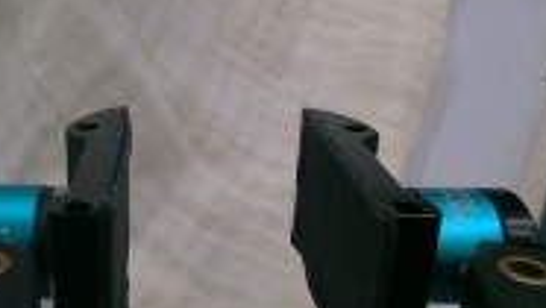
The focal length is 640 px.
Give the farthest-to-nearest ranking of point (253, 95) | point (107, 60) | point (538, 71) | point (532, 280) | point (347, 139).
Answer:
point (538, 71)
point (253, 95)
point (107, 60)
point (347, 139)
point (532, 280)

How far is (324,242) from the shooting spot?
0.10 metres

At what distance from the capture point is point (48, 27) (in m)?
0.16

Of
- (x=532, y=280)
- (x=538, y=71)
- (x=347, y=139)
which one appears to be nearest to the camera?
(x=532, y=280)

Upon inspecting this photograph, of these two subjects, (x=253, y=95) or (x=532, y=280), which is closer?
(x=532, y=280)

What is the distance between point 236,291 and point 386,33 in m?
0.10

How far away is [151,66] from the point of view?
0.575 feet

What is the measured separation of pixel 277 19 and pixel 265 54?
1.7 centimetres

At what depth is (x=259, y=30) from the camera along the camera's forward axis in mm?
205

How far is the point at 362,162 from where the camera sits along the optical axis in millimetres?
92

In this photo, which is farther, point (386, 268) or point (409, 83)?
point (409, 83)

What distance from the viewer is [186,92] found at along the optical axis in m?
0.18

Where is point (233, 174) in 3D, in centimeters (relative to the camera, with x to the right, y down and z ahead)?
(-1.1, 0.5, 17.2)

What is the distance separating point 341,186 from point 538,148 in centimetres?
12.6

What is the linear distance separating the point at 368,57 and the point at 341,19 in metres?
0.02

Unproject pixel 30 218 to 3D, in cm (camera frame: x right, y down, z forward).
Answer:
(-3.1, 0.8, 7.7)

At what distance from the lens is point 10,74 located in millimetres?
165

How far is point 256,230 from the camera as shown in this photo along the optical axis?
164 mm

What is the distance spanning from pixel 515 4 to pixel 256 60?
0.317ft

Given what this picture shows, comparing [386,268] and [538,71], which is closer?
[386,268]

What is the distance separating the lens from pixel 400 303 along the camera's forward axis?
7.9 cm

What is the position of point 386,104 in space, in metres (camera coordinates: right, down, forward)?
(0.032, -0.015, 0.197)
